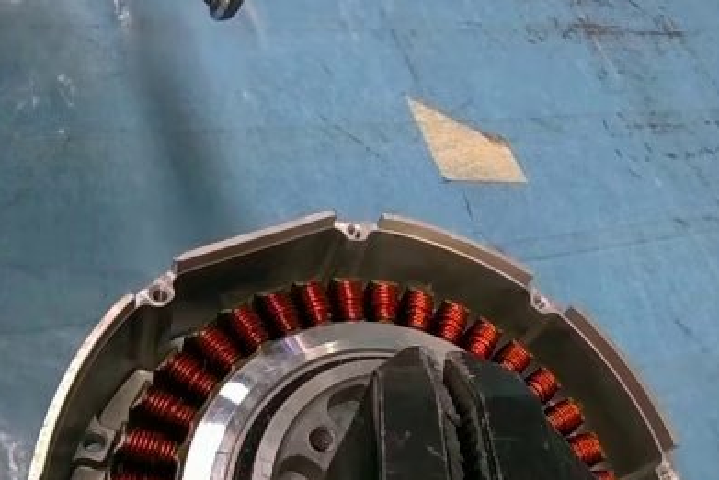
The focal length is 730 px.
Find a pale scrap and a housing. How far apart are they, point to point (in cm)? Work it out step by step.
Pale scrap: pixel (466, 144), depth ≈ 18.1 cm
Housing: pixel (308, 243), depth ≈ 11.9 cm
Offset across the image ≈ 4.6 cm
Depth offset = 18.1 - 11.9 = 6.2 cm
Distance = sqrt(offset across the image^2 + depth offset^2) = sqrt(4.6^2 + 6.2^2) = 7.7 cm
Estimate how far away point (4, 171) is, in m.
0.14
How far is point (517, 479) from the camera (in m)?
0.07
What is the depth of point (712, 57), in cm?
24.0
